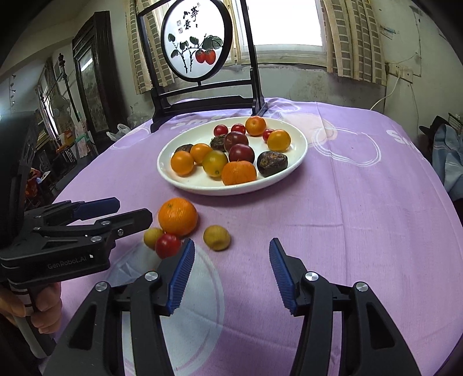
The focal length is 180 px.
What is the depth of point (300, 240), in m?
0.176
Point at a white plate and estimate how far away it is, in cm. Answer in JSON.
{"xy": [198, 178], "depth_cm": 27.0}
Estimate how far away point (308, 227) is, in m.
0.186
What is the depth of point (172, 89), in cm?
110.8
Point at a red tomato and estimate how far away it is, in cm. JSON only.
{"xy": [167, 244], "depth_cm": 16.8}
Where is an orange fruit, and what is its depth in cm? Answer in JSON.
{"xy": [177, 216], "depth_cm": 18.3}
